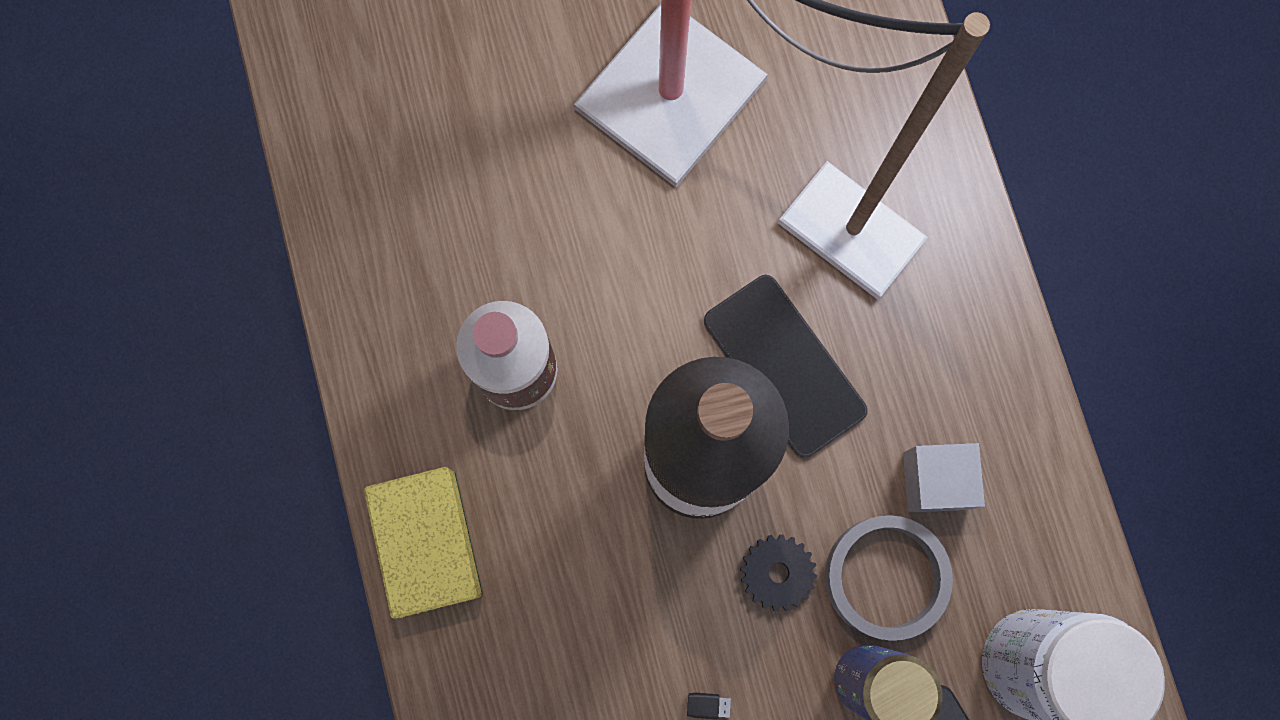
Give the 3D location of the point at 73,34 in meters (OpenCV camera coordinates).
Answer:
(-0.890, -0.511, 1.916)

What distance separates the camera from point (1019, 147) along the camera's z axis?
1.881m

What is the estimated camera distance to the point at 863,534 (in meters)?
0.938

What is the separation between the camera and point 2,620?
1.757 meters

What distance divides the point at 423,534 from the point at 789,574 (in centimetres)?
28.3

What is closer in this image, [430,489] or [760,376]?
[760,376]

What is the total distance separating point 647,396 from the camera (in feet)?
3.221

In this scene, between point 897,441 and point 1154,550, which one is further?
point 1154,550

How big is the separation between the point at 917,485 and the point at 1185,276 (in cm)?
112.6

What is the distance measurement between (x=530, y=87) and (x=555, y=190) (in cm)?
9.3

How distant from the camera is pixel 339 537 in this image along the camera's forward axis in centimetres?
177.7

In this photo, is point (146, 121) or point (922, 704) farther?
point (146, 121)

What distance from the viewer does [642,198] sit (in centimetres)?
101.1

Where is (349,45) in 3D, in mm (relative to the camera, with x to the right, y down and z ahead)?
(-247, -267, 1035)

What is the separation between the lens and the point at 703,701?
931 millimetres

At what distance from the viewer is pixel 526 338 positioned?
0.864 m

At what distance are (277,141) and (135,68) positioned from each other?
104.6 centimetres
